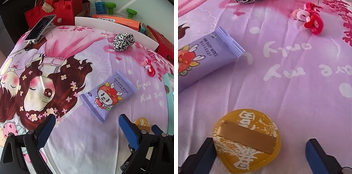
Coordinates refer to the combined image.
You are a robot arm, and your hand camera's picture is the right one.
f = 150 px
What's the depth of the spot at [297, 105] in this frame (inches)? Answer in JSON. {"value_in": 5.6}
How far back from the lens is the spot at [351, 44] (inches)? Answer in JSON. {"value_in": 7.6}
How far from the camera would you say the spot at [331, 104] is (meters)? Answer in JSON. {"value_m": 0.143}
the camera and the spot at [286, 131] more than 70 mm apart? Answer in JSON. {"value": true}
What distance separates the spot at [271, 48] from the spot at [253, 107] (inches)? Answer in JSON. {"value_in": 3.1}
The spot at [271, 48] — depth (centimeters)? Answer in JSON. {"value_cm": 18.0}
